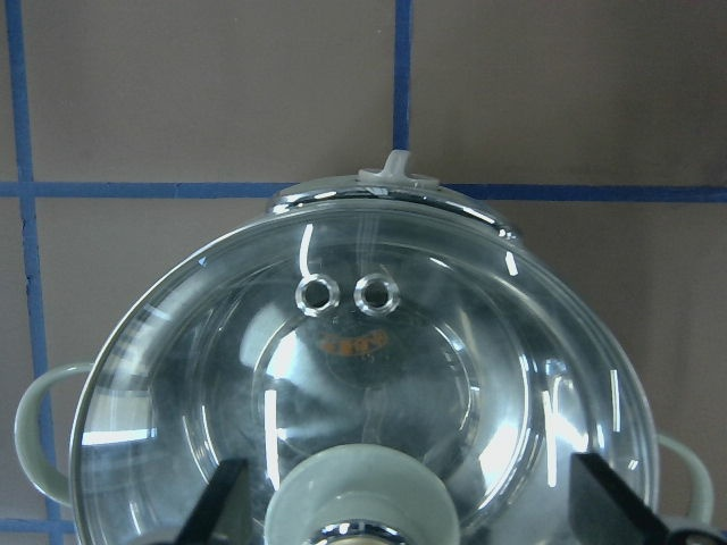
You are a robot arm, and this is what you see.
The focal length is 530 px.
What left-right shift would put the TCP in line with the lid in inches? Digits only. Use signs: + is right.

-0.3

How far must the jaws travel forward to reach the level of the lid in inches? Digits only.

3.6

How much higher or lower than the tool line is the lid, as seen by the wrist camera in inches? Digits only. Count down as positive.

-0.5

